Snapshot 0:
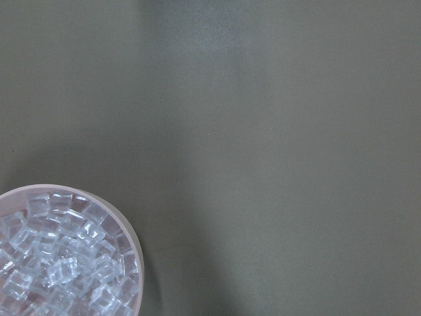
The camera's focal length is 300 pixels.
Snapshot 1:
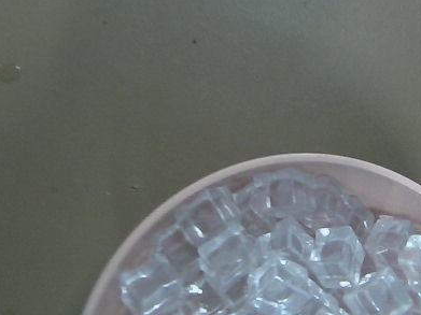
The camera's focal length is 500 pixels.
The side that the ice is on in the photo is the right.
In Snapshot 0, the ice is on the left.
